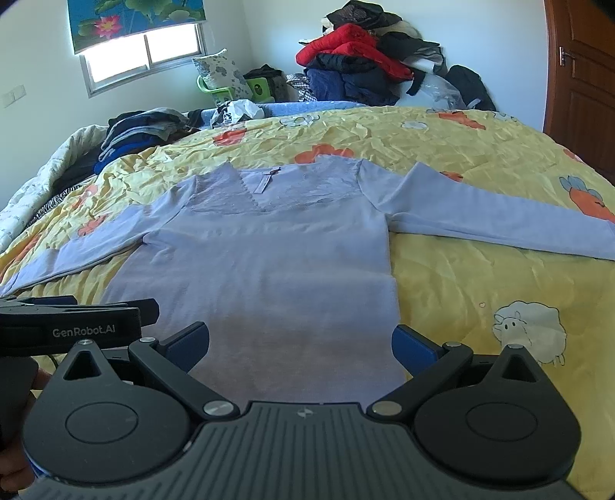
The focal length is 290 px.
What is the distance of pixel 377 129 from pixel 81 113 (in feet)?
6.758

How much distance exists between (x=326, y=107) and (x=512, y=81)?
1.592 metres

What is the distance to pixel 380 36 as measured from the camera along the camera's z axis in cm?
127.9

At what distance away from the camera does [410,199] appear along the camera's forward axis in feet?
0.975

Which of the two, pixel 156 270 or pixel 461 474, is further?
pixel 156 270

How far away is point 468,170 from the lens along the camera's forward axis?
0.355 metres

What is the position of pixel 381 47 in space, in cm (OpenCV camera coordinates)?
(44.6, -119.9, 127.6)

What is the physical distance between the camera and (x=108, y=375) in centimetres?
5.8

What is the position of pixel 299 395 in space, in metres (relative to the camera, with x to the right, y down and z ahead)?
(-0.003, 0.085, 0.161)

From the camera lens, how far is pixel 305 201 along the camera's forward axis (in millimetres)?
338

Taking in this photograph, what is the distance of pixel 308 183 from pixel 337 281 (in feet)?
0.621

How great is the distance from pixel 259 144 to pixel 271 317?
1.400 ft

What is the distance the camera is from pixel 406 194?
0.301m

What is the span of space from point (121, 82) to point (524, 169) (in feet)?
7.881

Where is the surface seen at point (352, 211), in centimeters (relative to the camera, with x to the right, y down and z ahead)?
(5.3, -4.9, 30.5)

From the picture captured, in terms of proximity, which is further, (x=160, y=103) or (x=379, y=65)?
(x=160, y=103)

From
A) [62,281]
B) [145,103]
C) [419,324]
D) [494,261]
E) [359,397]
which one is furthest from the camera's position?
[145,103]

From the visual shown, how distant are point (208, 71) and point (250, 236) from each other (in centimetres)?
211.4

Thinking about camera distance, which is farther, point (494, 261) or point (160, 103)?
point (160, 103)

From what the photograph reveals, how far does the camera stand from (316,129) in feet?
1.945

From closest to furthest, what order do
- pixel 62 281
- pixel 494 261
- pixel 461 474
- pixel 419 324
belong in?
pixel 461 474, pixel 419 324, pixel 494 261, pixel 62 281

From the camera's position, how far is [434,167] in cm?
37.7

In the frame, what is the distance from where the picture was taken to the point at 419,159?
404 mm
